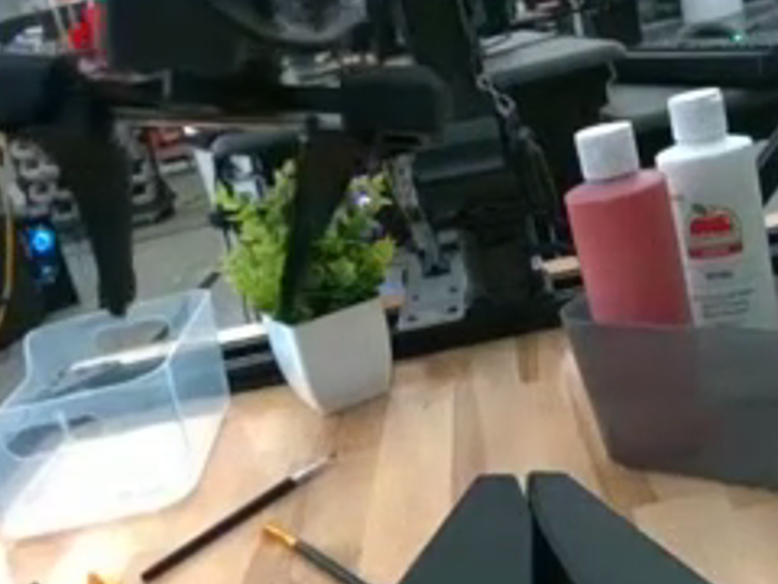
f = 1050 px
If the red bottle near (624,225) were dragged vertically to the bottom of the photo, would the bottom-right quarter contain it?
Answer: Yes.
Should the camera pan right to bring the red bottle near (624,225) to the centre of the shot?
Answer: Yes.
